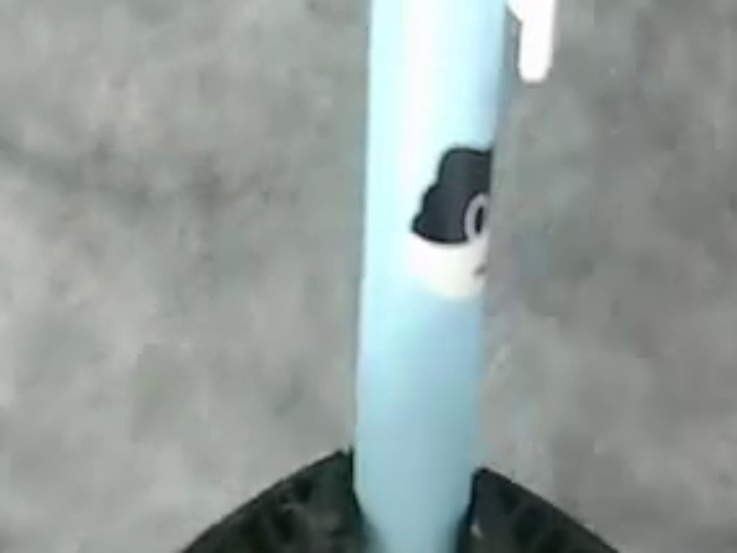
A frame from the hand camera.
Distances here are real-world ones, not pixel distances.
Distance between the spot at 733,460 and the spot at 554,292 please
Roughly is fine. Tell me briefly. I'd say 4 centimetres.
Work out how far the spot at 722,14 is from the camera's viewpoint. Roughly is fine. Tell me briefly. 13 centimetres from the camera.
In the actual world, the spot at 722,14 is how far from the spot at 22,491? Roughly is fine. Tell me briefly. My estimate is 12 centimetres.
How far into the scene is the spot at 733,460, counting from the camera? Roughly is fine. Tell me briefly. 16 centimetres, roughly.
